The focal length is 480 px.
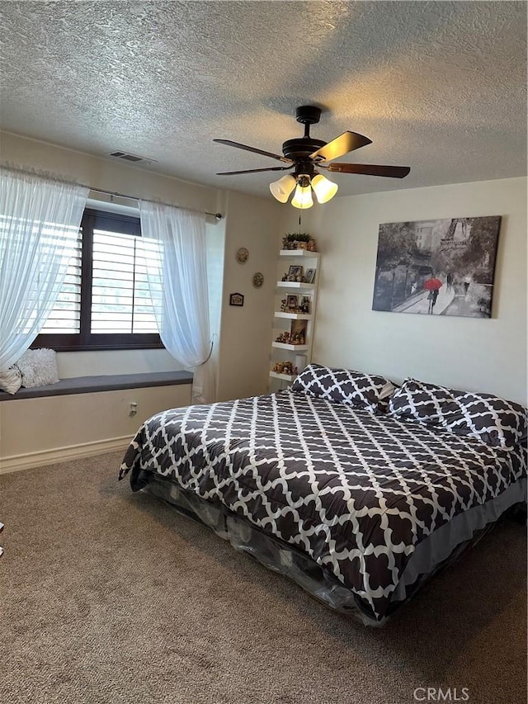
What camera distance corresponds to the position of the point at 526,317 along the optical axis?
11.6 feet

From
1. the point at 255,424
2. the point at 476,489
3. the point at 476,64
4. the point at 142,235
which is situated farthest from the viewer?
the point at 142,235

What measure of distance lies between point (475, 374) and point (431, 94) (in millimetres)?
2249

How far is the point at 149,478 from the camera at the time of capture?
330cm

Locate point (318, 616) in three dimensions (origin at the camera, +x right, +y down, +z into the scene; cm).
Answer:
(26, 125, 226)

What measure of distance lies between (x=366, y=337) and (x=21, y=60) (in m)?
3.31

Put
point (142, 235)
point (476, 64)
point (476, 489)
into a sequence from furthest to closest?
point (142, 235) → point (476, 489) → point (476, 64)

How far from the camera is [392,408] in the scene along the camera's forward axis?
3752 mm

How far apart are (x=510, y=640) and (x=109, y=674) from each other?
1749 millimetres

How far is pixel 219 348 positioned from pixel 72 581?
8.62 ft

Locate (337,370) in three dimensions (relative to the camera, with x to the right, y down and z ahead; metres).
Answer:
(0.65, 0.17, 4.23)

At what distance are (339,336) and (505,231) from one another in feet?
5.57

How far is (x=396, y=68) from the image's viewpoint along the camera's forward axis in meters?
2.06

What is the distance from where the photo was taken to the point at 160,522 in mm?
3014

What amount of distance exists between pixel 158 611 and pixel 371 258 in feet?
11.0

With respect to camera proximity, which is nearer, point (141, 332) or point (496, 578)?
point (496, 578)

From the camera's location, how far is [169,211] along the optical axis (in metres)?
4.22

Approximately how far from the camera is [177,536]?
2869 millimetres

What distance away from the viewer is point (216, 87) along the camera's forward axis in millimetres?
2346

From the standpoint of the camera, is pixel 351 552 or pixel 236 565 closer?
pixel 351 552

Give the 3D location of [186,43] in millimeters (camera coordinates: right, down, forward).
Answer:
(-313, -1250, 1937)

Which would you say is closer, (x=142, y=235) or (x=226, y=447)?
(x=226, y=447)

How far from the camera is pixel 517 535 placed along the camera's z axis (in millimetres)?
3186
